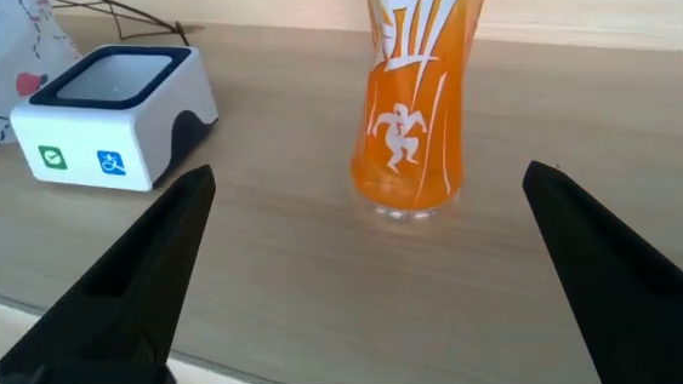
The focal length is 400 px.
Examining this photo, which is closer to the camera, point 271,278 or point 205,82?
point 271,278

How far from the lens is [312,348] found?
0.190m

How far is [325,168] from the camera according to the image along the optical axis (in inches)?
11.98

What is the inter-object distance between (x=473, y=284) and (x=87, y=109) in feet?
0.868

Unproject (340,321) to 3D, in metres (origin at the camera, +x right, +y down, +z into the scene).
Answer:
(-0.001, 0.066, 0.201)

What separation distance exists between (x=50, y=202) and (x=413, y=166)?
25.3 centimetres

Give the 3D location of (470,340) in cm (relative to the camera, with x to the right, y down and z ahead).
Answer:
(6.3, 7.3, 19.2)

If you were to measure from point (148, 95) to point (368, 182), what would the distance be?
16.1cm

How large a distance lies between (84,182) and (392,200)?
0.215 meters

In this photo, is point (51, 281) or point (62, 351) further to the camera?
point (51, 281)

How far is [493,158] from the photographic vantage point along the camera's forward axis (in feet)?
1.026

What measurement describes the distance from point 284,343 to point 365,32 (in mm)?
489

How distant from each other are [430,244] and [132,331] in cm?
19.3

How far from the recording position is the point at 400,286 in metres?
0.217

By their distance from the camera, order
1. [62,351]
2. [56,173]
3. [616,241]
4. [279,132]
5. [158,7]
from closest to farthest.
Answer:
[62,351], [616,241], [56,173], [279,132], [158,7]

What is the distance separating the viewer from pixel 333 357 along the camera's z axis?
0.186 metres

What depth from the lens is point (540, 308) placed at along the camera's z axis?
20.6 centimetres

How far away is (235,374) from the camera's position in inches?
7.08

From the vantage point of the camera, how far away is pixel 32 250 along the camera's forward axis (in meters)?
0.244

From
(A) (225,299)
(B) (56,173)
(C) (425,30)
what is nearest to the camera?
(C) (425,30)

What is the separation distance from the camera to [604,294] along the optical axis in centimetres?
8.6

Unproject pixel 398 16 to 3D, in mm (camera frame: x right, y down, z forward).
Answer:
(24, -73, 164)

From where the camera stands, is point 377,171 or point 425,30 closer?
point 425,30
